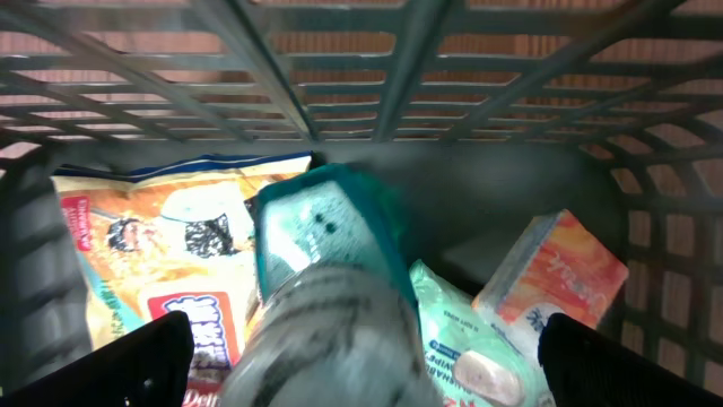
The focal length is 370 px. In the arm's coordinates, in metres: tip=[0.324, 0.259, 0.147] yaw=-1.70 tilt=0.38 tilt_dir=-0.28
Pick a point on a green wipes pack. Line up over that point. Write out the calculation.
Green wipes pack: at (480, 371)
Going straight down, the gripper lands at: (349, 244)
Error right in the image ~ 0.072 m
Error up in the image ~ -0.065 m
Image right, in the arm's axes = (cos(yaw), sin(yaw)) = (cos(-1.70), sin(-1.70)) = (-0.129, -0.992)
Image up, in the arm's axes = (-sin(yaw), cos(yaw)) = (0.992, -0.129)
Move = error right * image right + error up * image up = 0.072 * (-0.129, -0.992) + (-0.065) * (0.992, -0.129) = (-0.074, -0.063) m
Goal = tip + move = (0.324, 0.259) + (-0.074, -0.063) = (0.250, 0.196) m
Length of the move = sqrt((-0.074)**2 + (-0.063)**2) = 0.097 m
Lined up before the move (within 0.02 m)? 0.097 >= 0.02, so no
